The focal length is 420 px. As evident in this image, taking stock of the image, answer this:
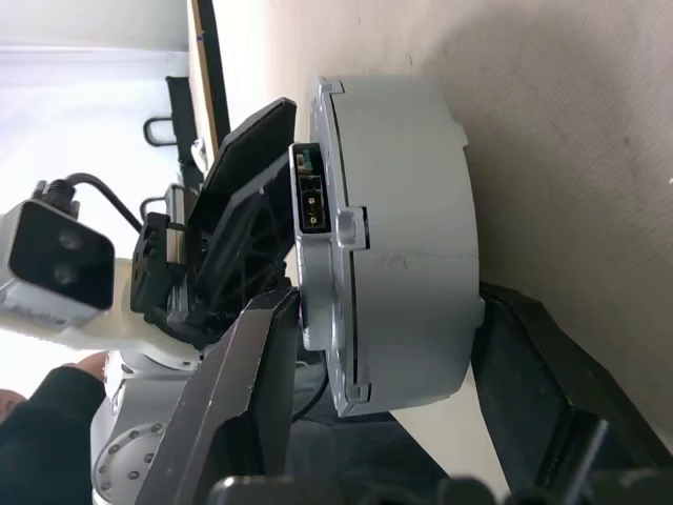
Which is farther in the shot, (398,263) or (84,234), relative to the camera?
(84,234)

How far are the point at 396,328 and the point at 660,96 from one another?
0.059 meters

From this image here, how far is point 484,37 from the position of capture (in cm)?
10.0

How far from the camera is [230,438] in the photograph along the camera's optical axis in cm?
6.1

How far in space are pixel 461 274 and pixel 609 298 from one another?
0.029m

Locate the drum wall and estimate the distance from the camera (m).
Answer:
[399, 231], 0.079 m

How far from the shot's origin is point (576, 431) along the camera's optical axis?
0.062 m

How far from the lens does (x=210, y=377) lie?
68 mm

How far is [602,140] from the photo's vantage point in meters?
0.076

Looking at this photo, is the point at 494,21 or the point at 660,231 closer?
the point at 660,231

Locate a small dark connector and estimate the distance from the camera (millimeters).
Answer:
(311, 195), 97 millimeters

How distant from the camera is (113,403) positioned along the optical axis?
234 millimetres

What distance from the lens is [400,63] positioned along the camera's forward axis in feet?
0.461

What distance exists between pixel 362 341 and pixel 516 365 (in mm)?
29

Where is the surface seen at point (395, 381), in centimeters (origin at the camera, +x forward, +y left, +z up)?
(9.0, -1.4, -2.8)

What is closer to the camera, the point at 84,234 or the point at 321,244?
the point at 321,244

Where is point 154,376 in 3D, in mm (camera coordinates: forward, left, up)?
(226, 97, -69)

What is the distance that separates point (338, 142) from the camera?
0.085 metres
